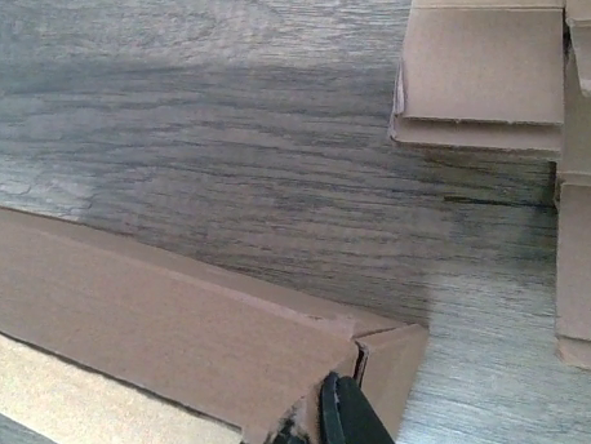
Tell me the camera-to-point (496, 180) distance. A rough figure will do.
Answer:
19 centimetres
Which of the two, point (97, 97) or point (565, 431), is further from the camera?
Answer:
point (97, 97)
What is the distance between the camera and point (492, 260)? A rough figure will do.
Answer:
19 centimetres
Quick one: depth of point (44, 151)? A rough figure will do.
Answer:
28 centimetres
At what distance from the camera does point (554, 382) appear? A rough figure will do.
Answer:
18 centimetres
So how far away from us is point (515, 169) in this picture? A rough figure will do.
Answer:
19 centimetres
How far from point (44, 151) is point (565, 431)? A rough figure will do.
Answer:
28 centimetres
